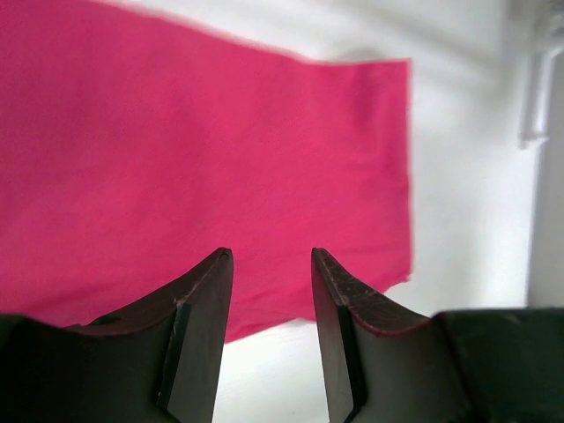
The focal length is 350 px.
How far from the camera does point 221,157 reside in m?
0.284

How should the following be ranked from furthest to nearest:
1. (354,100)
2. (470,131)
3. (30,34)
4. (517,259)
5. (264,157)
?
(517,259) > (470,131) > (354,100) > (264,157) > (30,34)

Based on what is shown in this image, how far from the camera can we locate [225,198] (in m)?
0.289

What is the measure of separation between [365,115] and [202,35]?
0.182 metres

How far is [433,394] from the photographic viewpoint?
0.122ft

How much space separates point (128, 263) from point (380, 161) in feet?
0.923

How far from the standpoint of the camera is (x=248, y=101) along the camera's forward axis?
296 millimetres

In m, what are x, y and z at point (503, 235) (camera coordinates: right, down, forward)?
(0.385, 0.034, 0.600)

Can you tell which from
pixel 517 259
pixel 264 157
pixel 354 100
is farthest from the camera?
pixel 517 259

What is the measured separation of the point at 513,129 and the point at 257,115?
0.512m

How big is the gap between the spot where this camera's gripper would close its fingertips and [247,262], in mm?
160

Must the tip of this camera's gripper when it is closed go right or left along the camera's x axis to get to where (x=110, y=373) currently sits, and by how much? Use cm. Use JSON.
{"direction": "left", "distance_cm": 2.1}

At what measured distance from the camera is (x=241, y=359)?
33.1cm

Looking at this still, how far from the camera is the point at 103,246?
0.239 meters

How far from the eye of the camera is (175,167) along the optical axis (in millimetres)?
262

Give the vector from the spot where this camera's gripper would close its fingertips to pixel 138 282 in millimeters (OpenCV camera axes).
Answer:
(-104, 34, 109)

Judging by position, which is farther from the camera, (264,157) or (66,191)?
(264,157)

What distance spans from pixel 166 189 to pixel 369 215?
22.4 cm

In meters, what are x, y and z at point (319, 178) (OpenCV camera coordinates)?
(0.035, -0.038, 0.345)

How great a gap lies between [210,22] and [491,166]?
491 mm

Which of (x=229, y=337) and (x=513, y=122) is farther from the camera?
(x=513, y=122)

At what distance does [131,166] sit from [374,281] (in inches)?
11.21

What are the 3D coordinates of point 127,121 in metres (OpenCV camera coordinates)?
(-0.110, -0.067, 0.241)

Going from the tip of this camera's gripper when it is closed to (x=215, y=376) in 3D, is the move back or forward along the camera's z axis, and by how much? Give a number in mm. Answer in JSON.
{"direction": "back", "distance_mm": 33}

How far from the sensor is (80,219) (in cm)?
22.9

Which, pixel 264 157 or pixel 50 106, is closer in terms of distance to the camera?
pixel 50 106

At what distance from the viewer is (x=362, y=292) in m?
0.093
